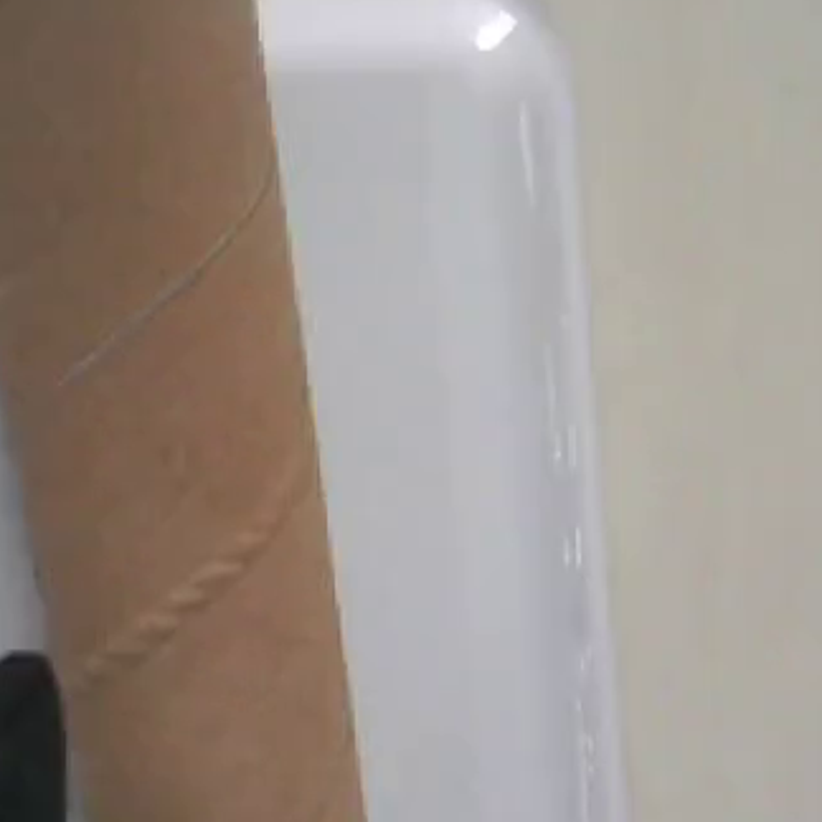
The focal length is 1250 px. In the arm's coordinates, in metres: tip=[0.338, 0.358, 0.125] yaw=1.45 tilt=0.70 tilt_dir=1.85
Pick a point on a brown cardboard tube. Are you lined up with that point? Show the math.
Brown cardboard tube: at (153, 419)
Spot straight below the gripper: (101, 570)
Gap right in the picture ≈ 0.006 m
Gap up in the picture ≈ 0.023 m
Picture right, in the arm's axes = (cos(yaw), sin(yaw)) = (cos(1.45), sin(1.45)) = (0.121, 0.993)
Picture up, in the arm's axes = (-sin(yaw), cos(yaw)) = (-0.993, 0.121)
Move = gap right × picture right + gap up × picture up = 0.006 × (0.121, 0.993) + 0.023 × (-0.993, 0.121) = (-0.022, 0.009) m
Target = tip + move = (0.338, 0.358) + (-0.022, 0.009) = (0.316, 0.367) m
Distance to move = √((-0.022)² + 0.009²) = 0.024 m
Lined up (within 0.02 m)? 0.024 ≥ 0.02, so no
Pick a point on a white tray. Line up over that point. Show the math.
White tray: at (457, 366)
Spot straight below the gripper: (101, 570)
Gap right in the picture ≈ 0.100 m
Gap up in the picture ≈ 0.025 m
Picture right, in the arm's axes = (cos(yaw), sin(yaw)) = (cos(1.45), sin(1.45)) = (0.121, 0.993)
Picture up, in the arm's axes = (-sin(yaw), cos(yaw)) = (-0.993, 0.121)
Move = gap right × picture right + gap up × picture up = 0.100 × (0.121, 0.993) + 0.025 × (-0.993, 0.121) = (-0.013, 0.102) m
Target = tip + move = (0.338, 0.358) + (-0.013, 0.102) = (0.325, 0.460) m
Distance to move = √((-0.013)² + 0.102²) = 0.103 m
Lined up before moving (within 0.02 m)? 0.103 ≥ 0.02, so no
